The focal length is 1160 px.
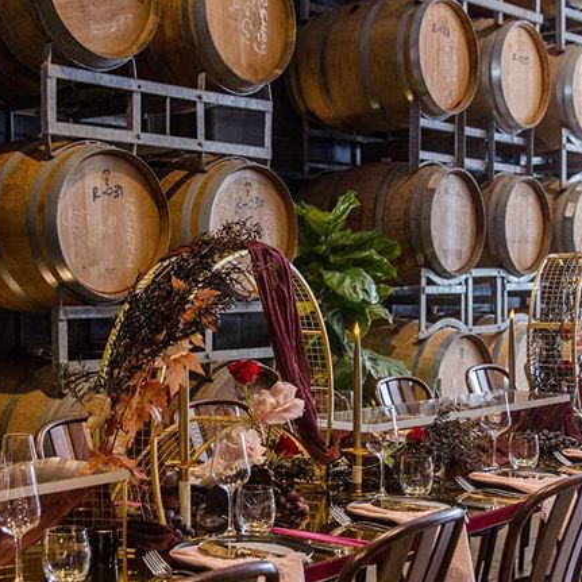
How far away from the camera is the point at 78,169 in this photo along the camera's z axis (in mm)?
4291

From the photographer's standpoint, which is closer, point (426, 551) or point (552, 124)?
point (426, 551)

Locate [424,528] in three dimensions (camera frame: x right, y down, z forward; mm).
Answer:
(242, 429, 2084)

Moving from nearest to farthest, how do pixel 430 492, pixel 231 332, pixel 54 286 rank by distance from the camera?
1. pixel 430 492
2. pixel 54 286
3. pixel 231 332

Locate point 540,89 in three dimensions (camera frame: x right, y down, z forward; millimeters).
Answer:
(1522, -1224, 7123)

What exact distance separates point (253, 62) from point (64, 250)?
1.46 meters

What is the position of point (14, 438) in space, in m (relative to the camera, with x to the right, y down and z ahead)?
(-0.52, 0.28, 2.19)

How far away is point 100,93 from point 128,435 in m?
2.73

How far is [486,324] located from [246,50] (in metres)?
2.49

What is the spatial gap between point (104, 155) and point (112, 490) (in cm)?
213

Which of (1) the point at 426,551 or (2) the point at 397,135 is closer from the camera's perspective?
(1) the point at 426,551

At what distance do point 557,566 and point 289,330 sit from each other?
0.91 m

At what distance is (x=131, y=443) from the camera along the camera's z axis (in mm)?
2557

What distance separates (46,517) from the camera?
7.91ft

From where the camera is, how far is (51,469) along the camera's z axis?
2.65 meters

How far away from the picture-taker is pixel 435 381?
18.0ft

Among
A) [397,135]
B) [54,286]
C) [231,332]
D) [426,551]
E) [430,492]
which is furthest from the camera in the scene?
[397,135]

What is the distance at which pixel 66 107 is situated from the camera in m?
5.20

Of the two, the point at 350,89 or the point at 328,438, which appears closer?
the point at 328,438

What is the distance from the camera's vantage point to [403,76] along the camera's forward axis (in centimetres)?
604

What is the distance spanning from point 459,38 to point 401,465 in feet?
12.8

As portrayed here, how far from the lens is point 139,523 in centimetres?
249

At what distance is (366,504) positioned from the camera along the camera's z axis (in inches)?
112
